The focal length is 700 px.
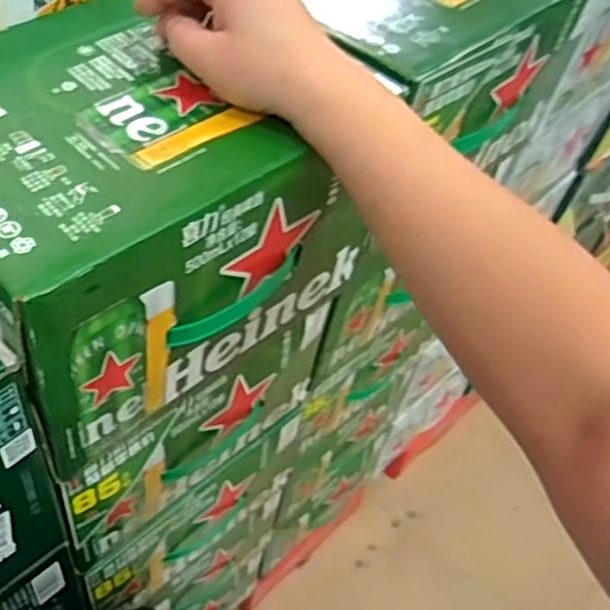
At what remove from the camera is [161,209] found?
0.341 metres

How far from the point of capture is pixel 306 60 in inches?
14.49

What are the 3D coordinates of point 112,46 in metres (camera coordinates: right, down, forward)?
(-0.122, -0.161, 0.428)

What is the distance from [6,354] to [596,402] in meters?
0.266

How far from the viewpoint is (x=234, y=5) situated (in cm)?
36.9

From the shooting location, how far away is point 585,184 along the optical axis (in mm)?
1133

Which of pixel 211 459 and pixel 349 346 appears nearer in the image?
pixel 211 459

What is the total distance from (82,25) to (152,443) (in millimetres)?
288

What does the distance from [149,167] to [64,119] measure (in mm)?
63

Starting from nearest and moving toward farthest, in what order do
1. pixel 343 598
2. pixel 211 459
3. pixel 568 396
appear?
pixel 568 396 → pixel 211 459 → pixel 343 598

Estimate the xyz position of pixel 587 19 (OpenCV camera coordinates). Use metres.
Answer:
(0.225, -0.235, 0.646)

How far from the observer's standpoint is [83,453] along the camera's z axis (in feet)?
1.332

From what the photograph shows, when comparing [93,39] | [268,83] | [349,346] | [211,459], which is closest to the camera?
[268,83]

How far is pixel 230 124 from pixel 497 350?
185 millimetres

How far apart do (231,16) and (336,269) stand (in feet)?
0.686

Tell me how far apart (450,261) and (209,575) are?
0.614 meters

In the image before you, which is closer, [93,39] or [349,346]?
[93,39]

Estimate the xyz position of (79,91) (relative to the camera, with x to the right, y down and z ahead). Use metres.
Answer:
(-0.132, -0.124, 0.393)

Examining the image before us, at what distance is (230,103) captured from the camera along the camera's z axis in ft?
1.295

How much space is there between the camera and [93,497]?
1.528ft

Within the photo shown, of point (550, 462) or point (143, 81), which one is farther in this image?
point (143, 81)

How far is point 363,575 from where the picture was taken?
50.91 inches

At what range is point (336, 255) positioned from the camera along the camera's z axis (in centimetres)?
51.7
